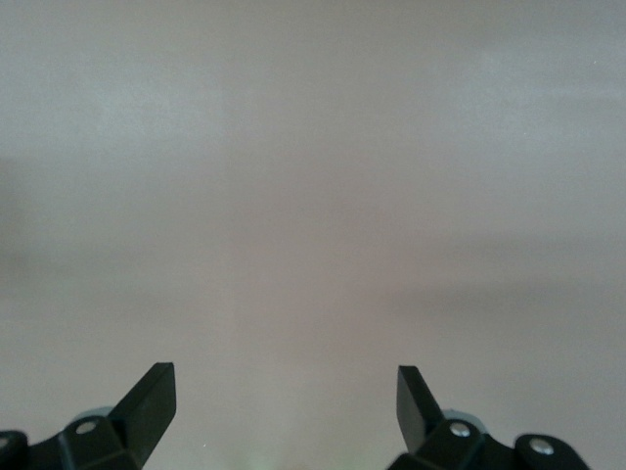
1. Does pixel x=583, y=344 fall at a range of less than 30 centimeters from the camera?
Nope.
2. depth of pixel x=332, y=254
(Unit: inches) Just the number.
22.5
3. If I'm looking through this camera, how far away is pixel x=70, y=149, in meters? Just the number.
0.547
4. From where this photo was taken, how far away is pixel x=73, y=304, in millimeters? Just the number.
593
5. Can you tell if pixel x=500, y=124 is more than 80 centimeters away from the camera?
Nope.
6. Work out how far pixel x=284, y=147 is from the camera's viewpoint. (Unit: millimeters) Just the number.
542
